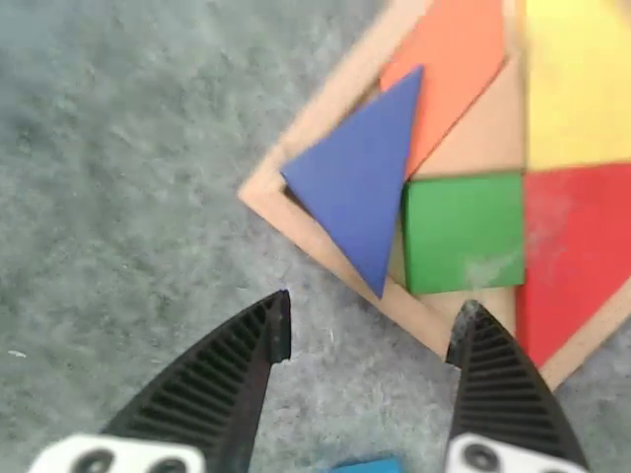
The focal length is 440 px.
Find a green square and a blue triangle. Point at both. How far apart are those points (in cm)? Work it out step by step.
Green square: pixel (463, 232), depth ~ 13.5 cm
Blue triangle: pixel (360, 181), depth ~ 12.8 cm
Gap in the image plane ~ 3.5 cm
Depth gap = 13.5 - 12.8 = 0.7 cm
Total distance = sqrt(gap in the image plane**2 + depth gap**2) = sqrt(3.5**2 + 0.7**2) = 3.6 cm
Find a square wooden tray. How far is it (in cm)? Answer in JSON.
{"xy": [301, 138], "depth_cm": 13.2}
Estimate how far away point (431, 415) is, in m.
0.158
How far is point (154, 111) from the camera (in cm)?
13.6
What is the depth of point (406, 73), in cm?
12.7
